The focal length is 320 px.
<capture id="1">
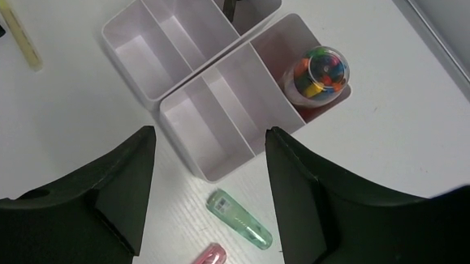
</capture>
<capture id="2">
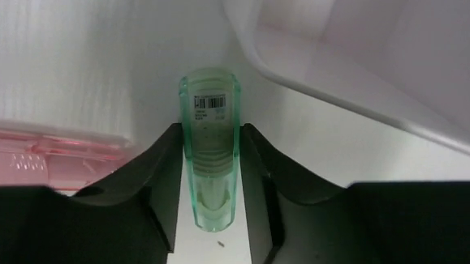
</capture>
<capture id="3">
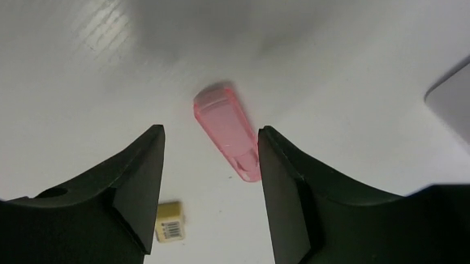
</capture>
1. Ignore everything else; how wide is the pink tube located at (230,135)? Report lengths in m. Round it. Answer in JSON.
{"result_m": 0.03}
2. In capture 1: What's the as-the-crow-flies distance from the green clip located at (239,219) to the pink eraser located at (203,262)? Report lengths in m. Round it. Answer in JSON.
{"result_m": 0.06}
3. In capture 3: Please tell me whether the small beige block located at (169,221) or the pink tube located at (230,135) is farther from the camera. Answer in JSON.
{"result": "small beige block"}
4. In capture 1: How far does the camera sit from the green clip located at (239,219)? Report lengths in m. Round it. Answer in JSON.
{"result_m": 0.36}
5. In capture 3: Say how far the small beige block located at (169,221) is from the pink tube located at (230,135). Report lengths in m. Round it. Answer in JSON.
{"result_m": 0.09}
